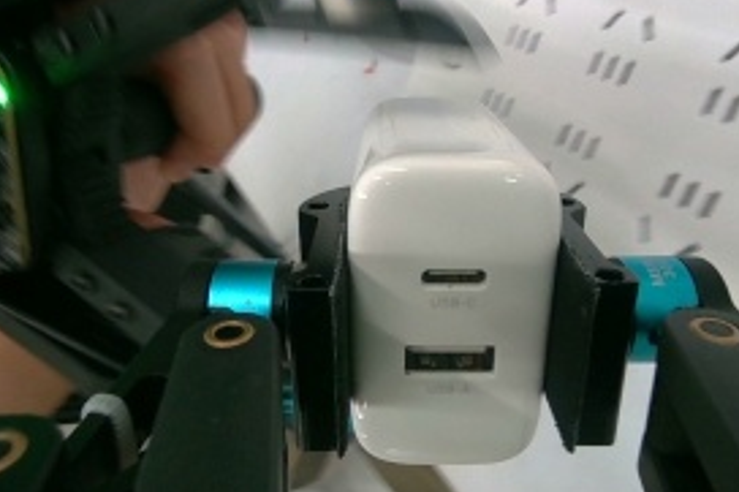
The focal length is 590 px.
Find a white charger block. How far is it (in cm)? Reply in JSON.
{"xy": [452, 213], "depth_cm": 8.2}
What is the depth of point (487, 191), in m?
0.08
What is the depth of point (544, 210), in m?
0.08
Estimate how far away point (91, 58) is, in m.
0.12
